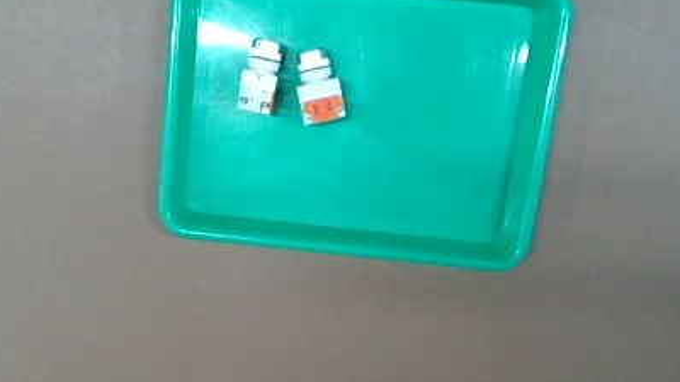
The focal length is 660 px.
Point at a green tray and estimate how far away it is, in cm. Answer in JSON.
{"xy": [447, 56], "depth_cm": 57.9}
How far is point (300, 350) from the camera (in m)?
0.645
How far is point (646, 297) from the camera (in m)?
0.616
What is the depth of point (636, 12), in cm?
56.3
